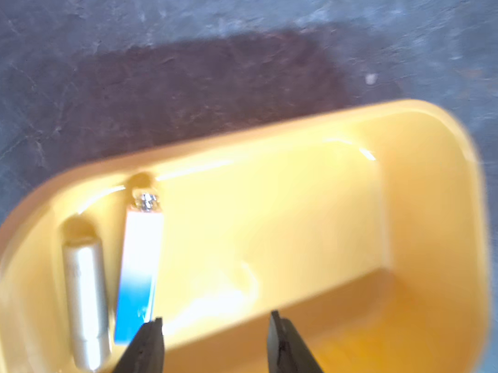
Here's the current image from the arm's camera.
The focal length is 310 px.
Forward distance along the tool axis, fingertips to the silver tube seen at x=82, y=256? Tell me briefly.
Approximately 6.3 cm.
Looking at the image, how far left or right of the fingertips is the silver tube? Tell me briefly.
Maybe 7.1 cm left.
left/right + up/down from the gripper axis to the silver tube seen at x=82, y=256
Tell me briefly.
The gripper should go 7.1 cm left and 2.9 cm down.
